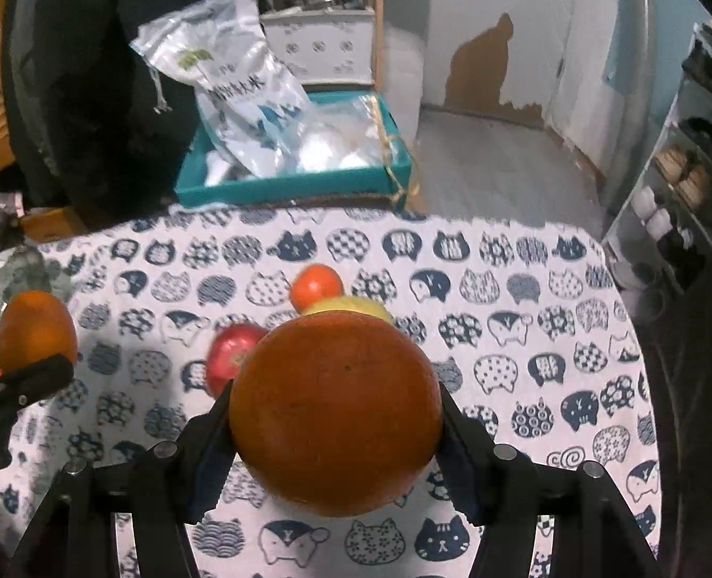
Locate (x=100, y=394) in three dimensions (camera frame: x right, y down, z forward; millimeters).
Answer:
(-227, 92, 215)

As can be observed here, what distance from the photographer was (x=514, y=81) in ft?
4.015

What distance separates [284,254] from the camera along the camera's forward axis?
0.315m

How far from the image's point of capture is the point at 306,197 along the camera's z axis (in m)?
0.451

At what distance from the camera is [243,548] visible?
16.5 cm

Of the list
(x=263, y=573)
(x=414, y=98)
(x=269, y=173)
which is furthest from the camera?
(x=414, y=98)

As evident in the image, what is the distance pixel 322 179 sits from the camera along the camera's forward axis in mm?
433

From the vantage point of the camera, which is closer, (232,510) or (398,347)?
(398,347)

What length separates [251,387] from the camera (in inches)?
3.26

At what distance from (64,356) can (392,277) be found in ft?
0.892

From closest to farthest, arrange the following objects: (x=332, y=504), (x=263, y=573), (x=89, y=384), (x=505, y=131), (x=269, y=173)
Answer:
(x=332, y=504), (x=263, y=573), (x=89, y=384), (x=269, y=173), (x=505, y=131)

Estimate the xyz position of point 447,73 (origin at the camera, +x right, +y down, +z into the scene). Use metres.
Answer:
(0.439, -1.004, 1.237)

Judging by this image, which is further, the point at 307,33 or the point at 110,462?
the point at 307,33

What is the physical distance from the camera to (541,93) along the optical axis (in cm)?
125.3

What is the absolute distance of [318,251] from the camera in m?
0.318

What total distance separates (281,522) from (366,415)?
17.9 centimetres

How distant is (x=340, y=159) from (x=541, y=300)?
0.337 meters

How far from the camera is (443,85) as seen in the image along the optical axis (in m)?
1.291

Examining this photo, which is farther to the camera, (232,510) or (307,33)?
(307,33)

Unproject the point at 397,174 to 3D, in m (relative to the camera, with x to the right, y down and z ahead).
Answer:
(0.060, -0.163, 0.445)

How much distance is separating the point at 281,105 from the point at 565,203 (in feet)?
3.464

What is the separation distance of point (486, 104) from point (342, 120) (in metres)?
1.325
